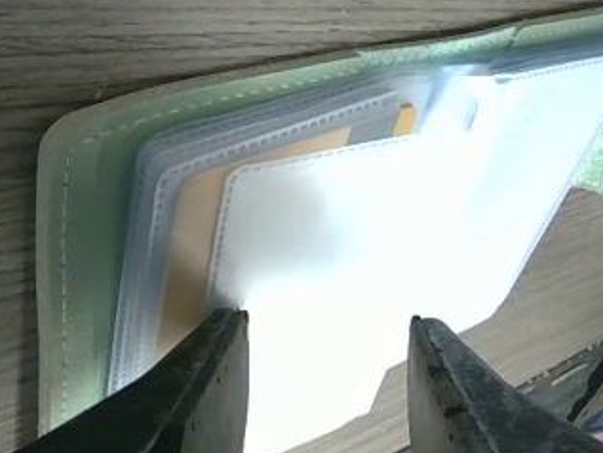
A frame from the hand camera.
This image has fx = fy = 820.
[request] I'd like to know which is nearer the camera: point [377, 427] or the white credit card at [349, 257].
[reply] white credit card at [349, 257]
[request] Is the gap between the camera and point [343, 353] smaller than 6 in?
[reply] No
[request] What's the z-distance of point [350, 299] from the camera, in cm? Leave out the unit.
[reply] 18.3
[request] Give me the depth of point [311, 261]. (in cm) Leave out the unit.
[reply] 16.2
